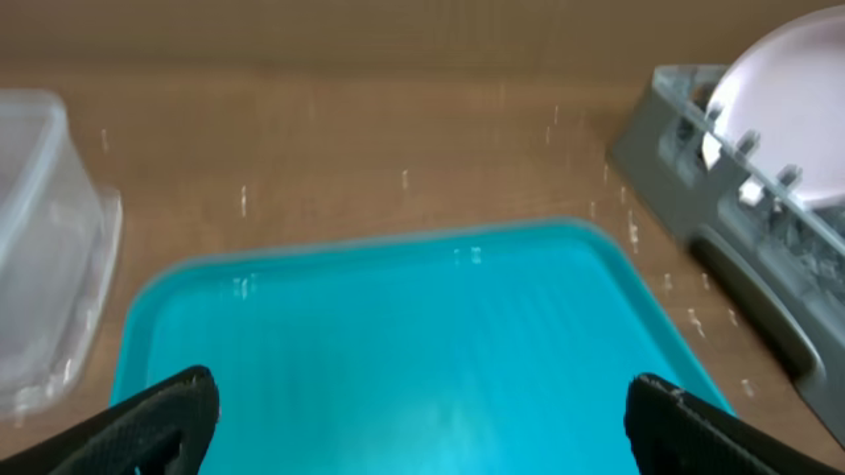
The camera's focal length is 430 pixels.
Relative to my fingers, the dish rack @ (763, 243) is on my right.
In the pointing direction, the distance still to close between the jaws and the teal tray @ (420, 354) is 17.9 cm.
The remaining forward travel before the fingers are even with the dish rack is 25.9 cm.
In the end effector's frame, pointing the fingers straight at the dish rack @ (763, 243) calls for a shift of 29.4 cm right and 9.3 cm down.
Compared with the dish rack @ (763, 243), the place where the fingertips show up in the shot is lower.
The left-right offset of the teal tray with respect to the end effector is 0.3 cm left.
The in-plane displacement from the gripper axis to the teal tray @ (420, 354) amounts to 0.3 cm left and 14.6 cm down.
